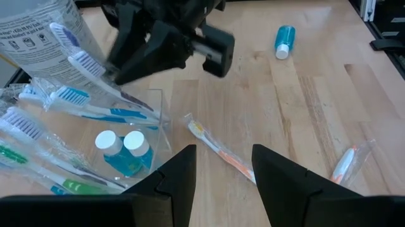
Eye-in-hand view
Estimate the distance from the camera to the surface at (357, 108). Give it in inches. approx. 12.8in
Pick the nearer of the surface at (20, 187) and the surface at (278, 37). the surface at (20, 187)
How far is the surface at (329, 74) from where the picture was taken (inches)? approx. 14.5in
How far does the camera sit from the surface at (164, 57) (inches)? approx. 8.1in
please estimate depth for the surface at (216, 175)
Give it in inches. approx. 11.0in
Tell me the distance between the camera and the surface at (142, 55). Give it in inches. approx. 7.6in
